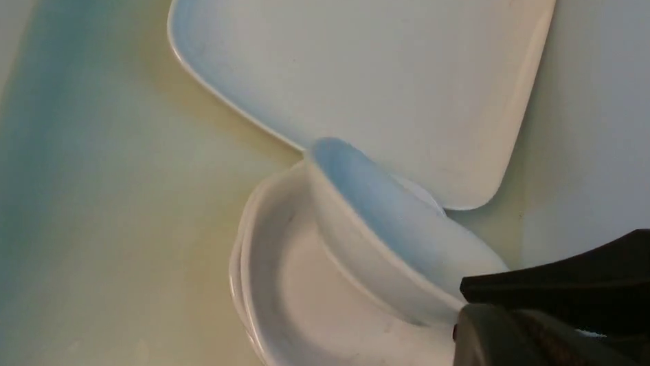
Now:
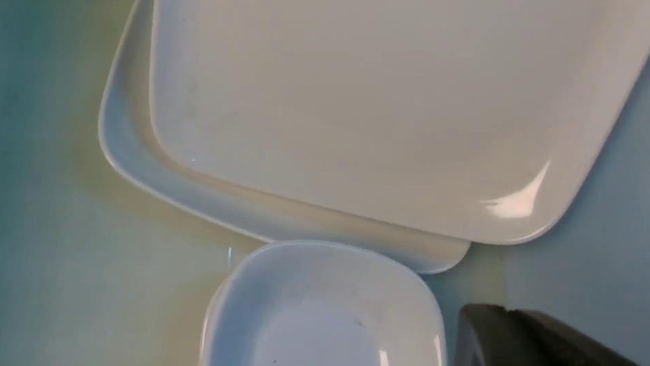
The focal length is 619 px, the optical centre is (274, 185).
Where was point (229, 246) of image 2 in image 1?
[270, 156]
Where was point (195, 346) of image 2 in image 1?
[228, 238]
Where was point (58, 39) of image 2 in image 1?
out of view
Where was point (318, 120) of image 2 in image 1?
[368, 56]
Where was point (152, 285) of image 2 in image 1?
[195, 177]
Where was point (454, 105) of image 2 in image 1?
[496, 62]
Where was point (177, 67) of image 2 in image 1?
out of view
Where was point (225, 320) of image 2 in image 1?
[264, 208]
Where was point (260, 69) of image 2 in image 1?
[320, 0]
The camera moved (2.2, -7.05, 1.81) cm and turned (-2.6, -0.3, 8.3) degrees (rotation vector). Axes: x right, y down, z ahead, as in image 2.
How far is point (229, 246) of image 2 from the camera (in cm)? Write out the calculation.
Same point in image 1: (270, 156)
Lens distortion: small
With the camera's turn undone = (270, 156) rotated by (2.6, 0.3, -8.3) degrees = (267, 129)
Shift in y = 129 - 246 = -117 px
Pixels from centre = 129 - 185 = -56 px
Depth = (focal length * move down - pixels from centre * move ahead) / shift = (619 * (-7.05) - (-56) * 1.81) / (-117) = (-4363.95 - (-101.36)) / (-117) = -4262.59 / (-117) = 36.4 cm
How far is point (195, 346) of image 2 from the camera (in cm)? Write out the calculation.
Same point in image 1: (228, 238)
Lens distortion: small
With the camera's turn undone = (228, 238) rotated by (2.6, 0.3, -8.3) degrees = (237, 216)
Shift in y = 216 - 346 = -130 px
Pixels from centre = 216 - 185 = 31 px
Depth = (focal length * move down - pixels from centre * move ahead) / shift = (619 * (-7.05) - 31 * 1.81) / (-130) = (-4363.95 - 56.11) / (-130) = -4420.06 / (-130) = 34.0 cm
